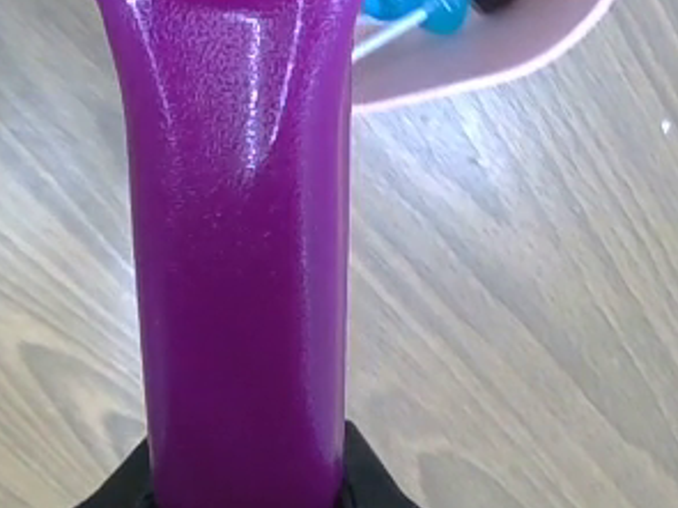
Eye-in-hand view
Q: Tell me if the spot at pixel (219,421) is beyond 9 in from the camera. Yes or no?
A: No
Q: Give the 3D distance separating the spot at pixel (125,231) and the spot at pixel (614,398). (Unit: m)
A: 0.177 m
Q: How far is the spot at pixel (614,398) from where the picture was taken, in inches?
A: 12.4 in
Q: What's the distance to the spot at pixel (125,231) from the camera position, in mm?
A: 256 mm
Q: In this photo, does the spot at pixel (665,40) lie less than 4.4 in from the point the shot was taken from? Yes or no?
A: No
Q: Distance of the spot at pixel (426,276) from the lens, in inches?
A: 11.0 in
